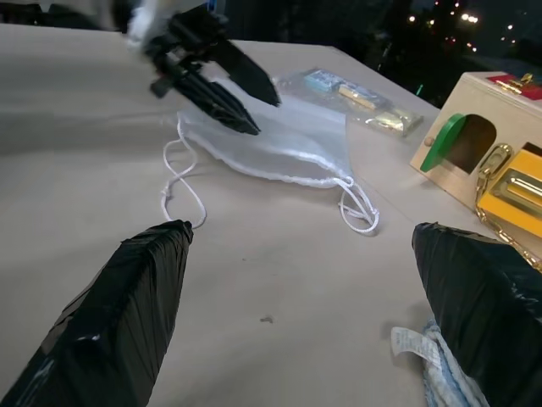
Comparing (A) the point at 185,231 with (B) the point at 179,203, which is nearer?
(A) the point at 185,231

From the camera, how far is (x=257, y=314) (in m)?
0.227

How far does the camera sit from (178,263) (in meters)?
0.094

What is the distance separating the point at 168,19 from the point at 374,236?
25.6cm

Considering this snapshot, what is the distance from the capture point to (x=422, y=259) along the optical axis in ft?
0.317

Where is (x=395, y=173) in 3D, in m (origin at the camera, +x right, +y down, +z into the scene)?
(0.161, -0.040, 0.425)

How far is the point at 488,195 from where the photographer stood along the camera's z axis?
1.139 feet

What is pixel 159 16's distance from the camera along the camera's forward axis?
250mm

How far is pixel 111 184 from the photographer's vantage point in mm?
289

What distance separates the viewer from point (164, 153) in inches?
13.21

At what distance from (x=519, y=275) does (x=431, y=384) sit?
183 mm

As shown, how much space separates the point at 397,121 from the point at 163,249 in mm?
516

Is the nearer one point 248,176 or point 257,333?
point 257,333

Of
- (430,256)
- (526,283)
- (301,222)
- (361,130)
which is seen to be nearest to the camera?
(526,283)

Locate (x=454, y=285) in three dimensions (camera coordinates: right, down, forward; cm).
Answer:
(4.4, 1.9, 7.9)

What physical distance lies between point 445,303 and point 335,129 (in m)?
0.421

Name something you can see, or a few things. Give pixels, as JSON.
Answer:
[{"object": "bag", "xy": [279, 140]}]

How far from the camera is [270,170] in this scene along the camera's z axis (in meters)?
0.332
